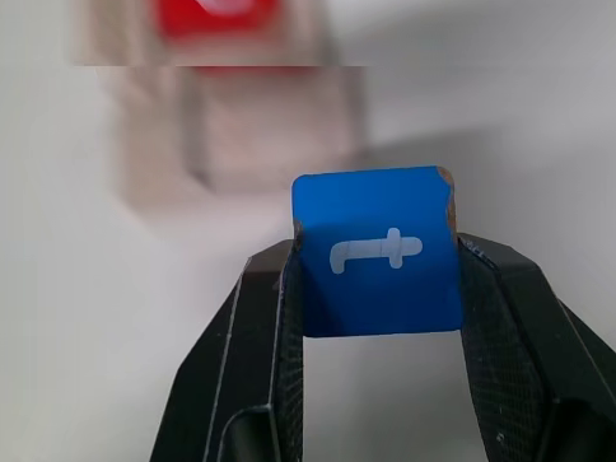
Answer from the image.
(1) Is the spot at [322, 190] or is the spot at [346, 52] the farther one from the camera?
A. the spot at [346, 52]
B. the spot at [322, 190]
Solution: A
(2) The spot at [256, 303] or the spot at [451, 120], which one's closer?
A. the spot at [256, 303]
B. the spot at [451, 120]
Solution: A
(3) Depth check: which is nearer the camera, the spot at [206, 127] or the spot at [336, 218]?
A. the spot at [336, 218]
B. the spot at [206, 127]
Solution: A
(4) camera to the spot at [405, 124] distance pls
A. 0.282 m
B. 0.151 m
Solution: B
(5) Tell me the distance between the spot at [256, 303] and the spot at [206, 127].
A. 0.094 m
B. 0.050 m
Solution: A
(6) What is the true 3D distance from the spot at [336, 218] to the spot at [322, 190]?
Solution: 0.006 m.
